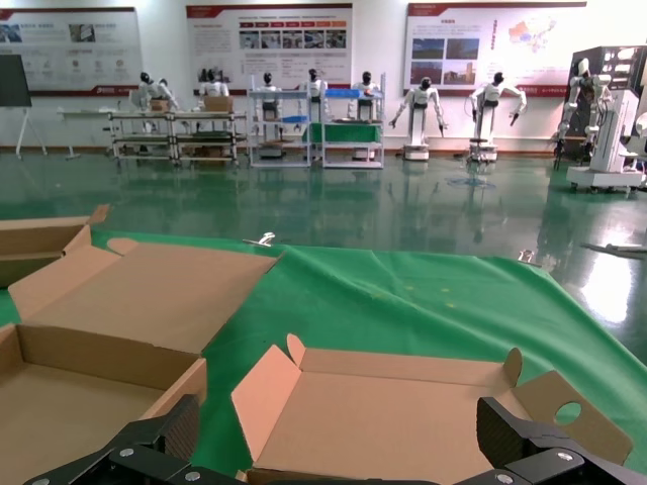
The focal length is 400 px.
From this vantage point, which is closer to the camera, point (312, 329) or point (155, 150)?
point (312, 329)

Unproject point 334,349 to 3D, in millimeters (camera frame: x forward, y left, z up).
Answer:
(504, -11, -134)

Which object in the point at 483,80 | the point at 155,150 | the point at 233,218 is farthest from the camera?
the point at 155,150

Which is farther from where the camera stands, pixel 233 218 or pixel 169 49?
pixel 169 49

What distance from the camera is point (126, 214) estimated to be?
10.758 ft

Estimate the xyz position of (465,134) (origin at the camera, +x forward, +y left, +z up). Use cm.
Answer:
(538.8, -191.3, 149.1)

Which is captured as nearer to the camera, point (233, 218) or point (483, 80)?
point (233, 218)

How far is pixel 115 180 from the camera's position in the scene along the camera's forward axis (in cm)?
442.8

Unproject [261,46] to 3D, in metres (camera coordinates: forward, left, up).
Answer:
(5.509, 0.896, 2.759)

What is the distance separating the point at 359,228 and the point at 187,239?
2216 mm

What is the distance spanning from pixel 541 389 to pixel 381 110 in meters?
4.962

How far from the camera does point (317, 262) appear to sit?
2.484ft

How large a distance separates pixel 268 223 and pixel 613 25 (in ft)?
16.126

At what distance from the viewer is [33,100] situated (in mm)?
5840

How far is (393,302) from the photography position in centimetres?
61.3

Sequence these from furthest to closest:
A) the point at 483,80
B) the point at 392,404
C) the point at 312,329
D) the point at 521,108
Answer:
1. the point at 483,80
2. the point at 521,108
3. the point at 312,329
4. the point at 392,404

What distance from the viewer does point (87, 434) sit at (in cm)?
36.3

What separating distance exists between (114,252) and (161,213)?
2.898 metres

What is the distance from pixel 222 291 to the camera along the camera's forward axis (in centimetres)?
51.3

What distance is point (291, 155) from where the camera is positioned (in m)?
5.497

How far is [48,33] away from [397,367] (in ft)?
23.752

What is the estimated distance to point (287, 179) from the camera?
4553 millimetres

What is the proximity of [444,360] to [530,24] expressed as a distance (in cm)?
582.6
